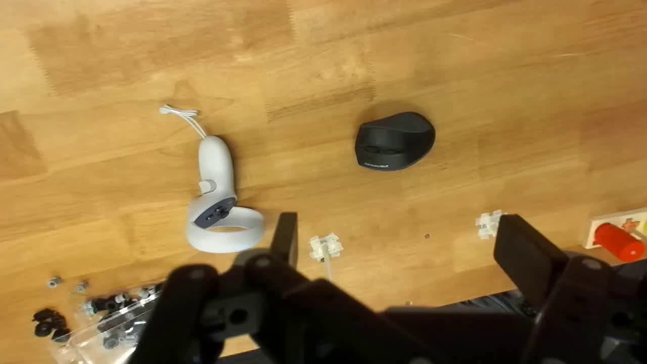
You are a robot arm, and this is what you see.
Q1. How far away does the mouse @ (394, 144) sit from the point where this was shot? Use mm.
A1. 444

Q2. From the mouse @ (394, 144), how far is the pale toy board @ (612, 218)? Use mm.
A2. 406

Q3. Give the true size of the mouse @ (394, 144) along its longest axis. Use mm.
A3. 102

Q4. Measure the width of the mouse @ (394, 144) from the image. Use mm.
A4. 67

Q5. Please report the distance between the lens and the pale toy board @ (612, 218). Use mm.
A5. 581

